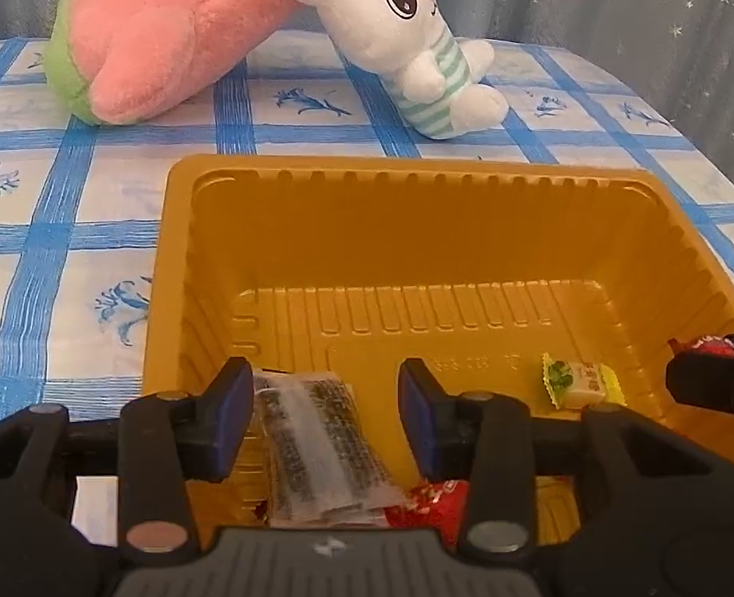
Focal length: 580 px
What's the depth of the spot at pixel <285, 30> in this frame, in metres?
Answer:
The spot at pixel <285, 30> sits about 0.55 m away.
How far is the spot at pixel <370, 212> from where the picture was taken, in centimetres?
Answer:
About 28 cm from the camera.
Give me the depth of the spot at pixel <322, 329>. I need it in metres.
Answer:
Maybe 0.28 m.
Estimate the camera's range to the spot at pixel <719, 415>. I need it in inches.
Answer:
Around 10 in.
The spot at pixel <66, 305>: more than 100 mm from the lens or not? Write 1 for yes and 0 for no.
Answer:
1
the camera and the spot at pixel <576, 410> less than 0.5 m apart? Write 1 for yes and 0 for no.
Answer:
1
